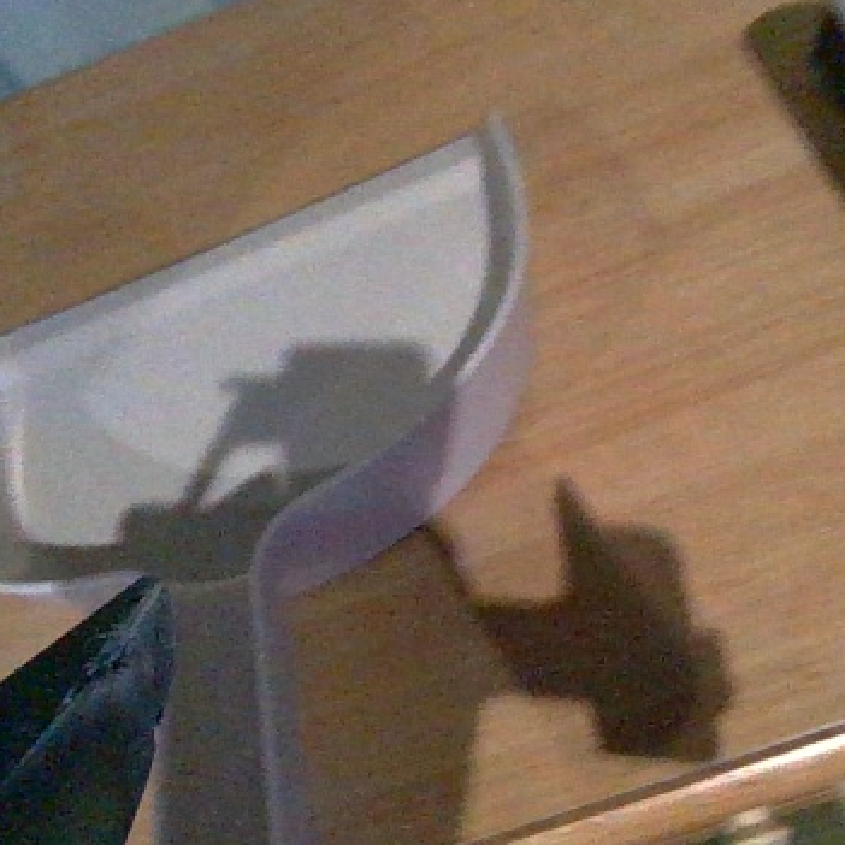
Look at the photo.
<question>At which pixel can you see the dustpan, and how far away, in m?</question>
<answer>256,383, 0.34 m</answer>
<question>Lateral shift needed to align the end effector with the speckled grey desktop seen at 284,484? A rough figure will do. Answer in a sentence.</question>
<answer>I can't tell, because I don't see any speckled grey desktop.</answer>
